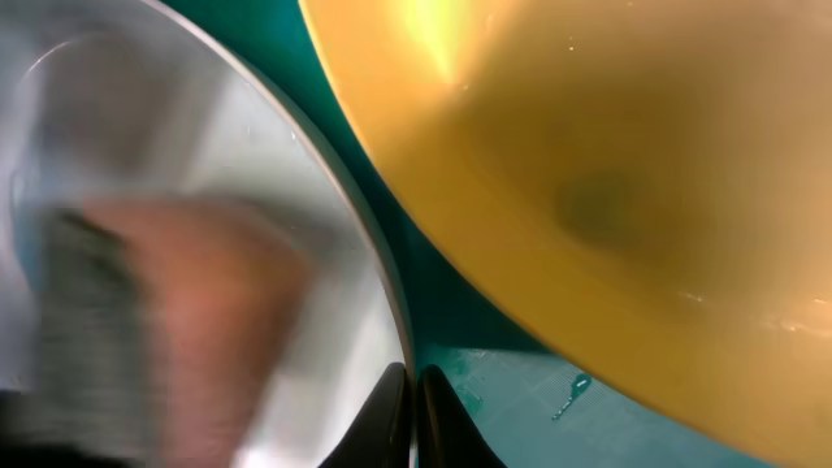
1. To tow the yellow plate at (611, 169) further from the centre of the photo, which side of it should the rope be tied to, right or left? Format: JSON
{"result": "right"}
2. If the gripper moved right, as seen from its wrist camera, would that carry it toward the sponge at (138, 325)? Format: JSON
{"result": "no"}
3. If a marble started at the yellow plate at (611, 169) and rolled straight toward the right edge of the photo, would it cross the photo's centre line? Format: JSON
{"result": "no"}
